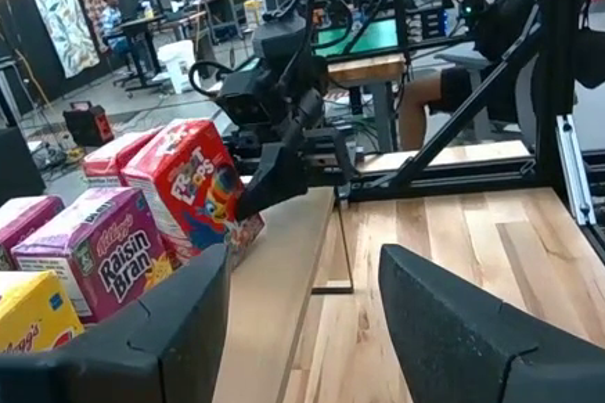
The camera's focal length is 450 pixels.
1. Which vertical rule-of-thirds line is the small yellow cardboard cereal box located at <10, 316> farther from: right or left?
Right.
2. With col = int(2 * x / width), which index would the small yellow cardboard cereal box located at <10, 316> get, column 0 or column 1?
Column 0.
